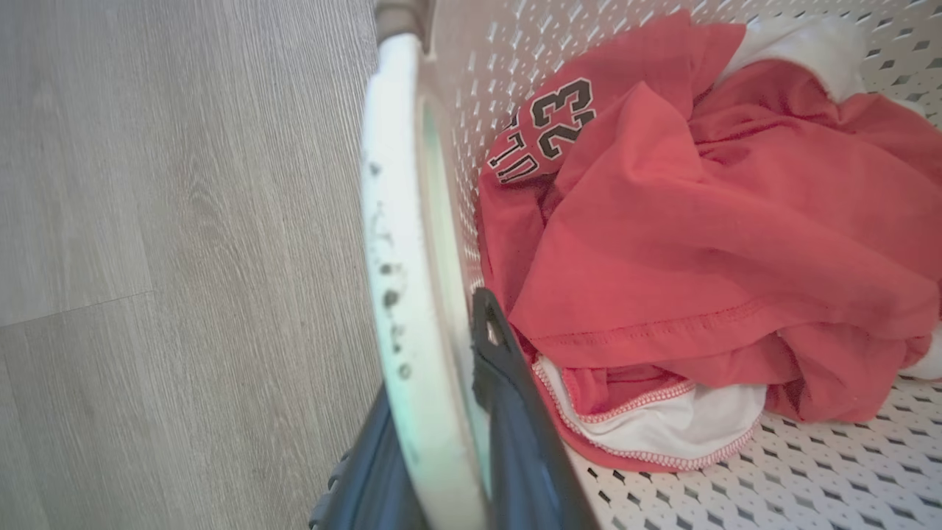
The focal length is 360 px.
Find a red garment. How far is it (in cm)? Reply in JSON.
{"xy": [717, 258], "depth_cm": 13.6}
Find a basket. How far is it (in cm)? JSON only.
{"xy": [822, 475], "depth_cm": 14.3}
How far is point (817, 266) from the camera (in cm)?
12.6
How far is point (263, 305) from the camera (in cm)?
36.3
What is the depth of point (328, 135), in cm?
37.3
